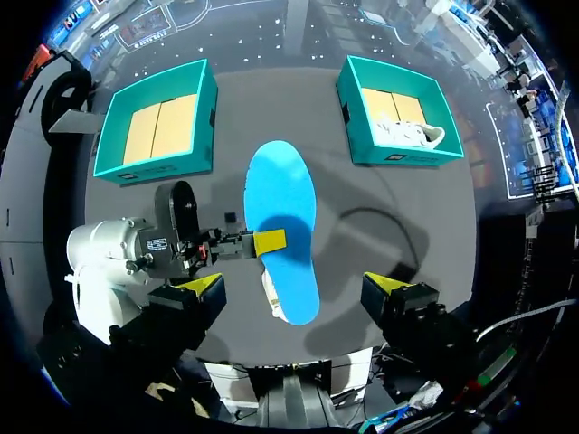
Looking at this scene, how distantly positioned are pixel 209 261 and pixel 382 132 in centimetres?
50.6

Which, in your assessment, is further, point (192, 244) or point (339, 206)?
point (339, 206)

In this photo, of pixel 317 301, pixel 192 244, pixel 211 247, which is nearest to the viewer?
pixel 192 244

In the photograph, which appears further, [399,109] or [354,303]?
[399,109]

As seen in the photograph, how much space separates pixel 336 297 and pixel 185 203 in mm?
460

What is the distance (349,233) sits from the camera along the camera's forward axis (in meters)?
0.51

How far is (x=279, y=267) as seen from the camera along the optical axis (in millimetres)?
232

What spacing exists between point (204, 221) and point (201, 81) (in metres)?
0.37

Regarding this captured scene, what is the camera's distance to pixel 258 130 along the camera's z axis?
50.8 centimetres

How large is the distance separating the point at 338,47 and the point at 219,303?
69.8 cm

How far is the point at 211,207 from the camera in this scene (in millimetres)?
482

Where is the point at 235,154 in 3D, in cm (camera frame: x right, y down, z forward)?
(-16.0, -15.0, 49.8)

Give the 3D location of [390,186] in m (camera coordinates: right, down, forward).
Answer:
(0.294, -0.066, 0.530)

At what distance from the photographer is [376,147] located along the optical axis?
0.39m

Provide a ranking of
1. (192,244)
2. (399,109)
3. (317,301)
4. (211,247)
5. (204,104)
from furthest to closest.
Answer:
(399,109) > (204,104) > (317,301) > (211,247) > (192,244)

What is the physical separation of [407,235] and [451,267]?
0.30 metres

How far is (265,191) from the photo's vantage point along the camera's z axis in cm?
22.8

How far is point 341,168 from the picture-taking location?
0.52m

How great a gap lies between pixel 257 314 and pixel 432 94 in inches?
36.64

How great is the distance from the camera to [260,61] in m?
0.50

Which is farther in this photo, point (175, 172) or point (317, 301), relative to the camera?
point (175, 172)

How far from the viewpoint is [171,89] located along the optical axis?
433mm

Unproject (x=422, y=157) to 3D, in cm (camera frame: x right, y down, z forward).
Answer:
(37.4, -14.8, 45.6)
